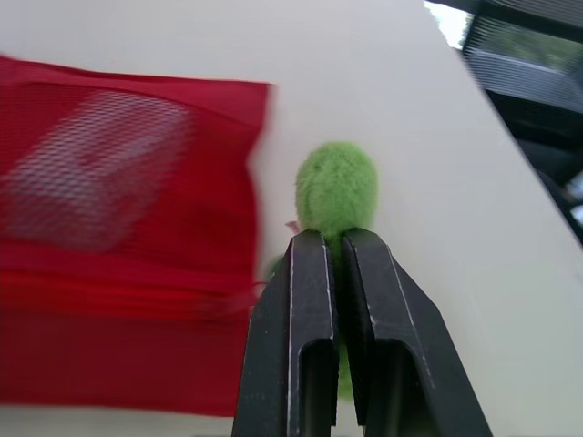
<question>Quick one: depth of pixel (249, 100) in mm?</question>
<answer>Pixel (249, 100) sits about 230 millimetres away.</answer>
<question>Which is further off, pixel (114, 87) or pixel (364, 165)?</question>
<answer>I think pixel (114, 87).</answer>
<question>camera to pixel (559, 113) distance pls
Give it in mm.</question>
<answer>Close to 851 millimetres.</answer>
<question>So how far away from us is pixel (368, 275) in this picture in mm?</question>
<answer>I'd say 68 millimetres.</answer>
